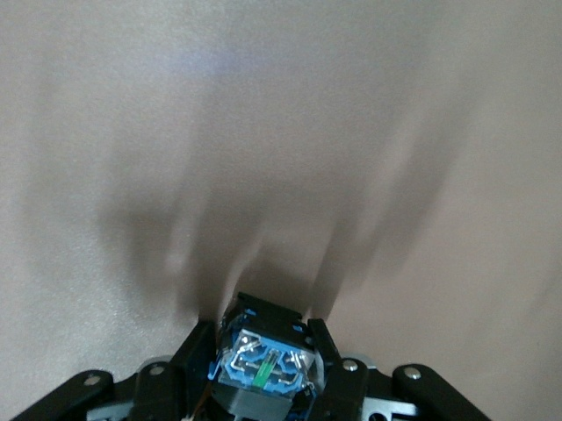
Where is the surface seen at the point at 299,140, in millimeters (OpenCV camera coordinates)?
(7, -29, 141)

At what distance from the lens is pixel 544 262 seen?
0.187m

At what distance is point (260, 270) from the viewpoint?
15.3 centimetres

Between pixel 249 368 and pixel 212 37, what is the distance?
0.125 metres

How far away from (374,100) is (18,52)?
0.130m

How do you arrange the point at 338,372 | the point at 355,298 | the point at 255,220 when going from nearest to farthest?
the point at 338,372, the point at 255,220, the point at 355,298

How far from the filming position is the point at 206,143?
0.133 metres

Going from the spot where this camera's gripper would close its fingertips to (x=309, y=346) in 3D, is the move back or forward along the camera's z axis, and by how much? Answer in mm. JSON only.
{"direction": "back", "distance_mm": 29}

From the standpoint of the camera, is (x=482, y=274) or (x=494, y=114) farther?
(x=482, y=274)

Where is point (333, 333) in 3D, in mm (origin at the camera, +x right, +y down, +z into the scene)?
(25, 62, 171)

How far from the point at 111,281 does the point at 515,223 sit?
197 mm

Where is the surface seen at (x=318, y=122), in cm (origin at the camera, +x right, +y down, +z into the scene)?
(1.5, -3.7, 14.0)

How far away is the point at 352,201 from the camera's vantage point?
0.503 ft

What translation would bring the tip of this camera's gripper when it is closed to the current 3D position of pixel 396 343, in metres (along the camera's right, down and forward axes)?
(0.072, 0.011, 0.018)

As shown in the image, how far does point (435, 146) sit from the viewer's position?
0.504 ft

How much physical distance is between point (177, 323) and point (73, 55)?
0.113m

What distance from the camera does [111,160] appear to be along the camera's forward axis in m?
0.128

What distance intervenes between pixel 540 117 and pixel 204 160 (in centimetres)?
15.8

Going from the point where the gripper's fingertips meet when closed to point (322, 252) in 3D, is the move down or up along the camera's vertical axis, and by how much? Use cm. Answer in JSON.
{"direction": "up", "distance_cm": 4.1}

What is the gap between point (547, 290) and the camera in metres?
0.194

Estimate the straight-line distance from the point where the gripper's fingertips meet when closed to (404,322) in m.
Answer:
0.076

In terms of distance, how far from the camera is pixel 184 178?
136 millimetres

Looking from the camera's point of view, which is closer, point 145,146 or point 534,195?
point 145,146

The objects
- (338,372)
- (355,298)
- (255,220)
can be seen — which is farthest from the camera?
(355,298)

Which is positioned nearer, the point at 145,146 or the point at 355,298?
the point at 145,146

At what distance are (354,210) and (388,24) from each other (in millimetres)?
78

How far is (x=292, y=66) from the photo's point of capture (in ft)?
0.433
